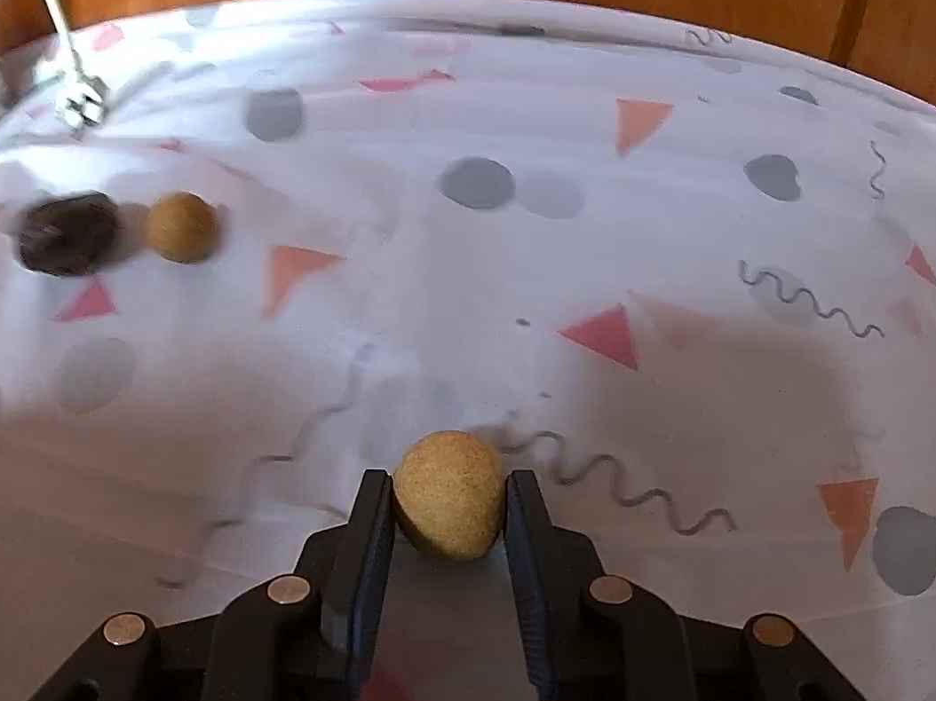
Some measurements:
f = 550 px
the round tan fruit @ <449, 505> is the destination; in depth from the camera, the dark fruit @ <67, 233> goes closer
The round tan fruit @ <449, 505> is the target; the vertical direction the dark fruit @ <67, 233> needs to travel in the image is down.
The horizontal direction the dark fruit @ <67, 233> must move in the image to reach the round tan fruit @ <449, 505> is right.
